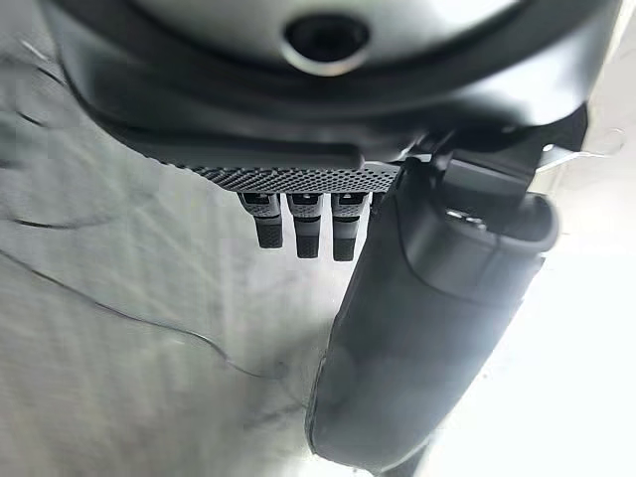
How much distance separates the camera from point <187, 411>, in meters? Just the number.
1.003

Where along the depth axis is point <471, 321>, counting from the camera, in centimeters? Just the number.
6.2

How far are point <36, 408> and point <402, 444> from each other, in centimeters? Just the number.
87.6

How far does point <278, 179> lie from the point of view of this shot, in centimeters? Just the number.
9.6

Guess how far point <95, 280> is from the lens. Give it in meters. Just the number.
0.634

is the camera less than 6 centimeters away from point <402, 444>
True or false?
false

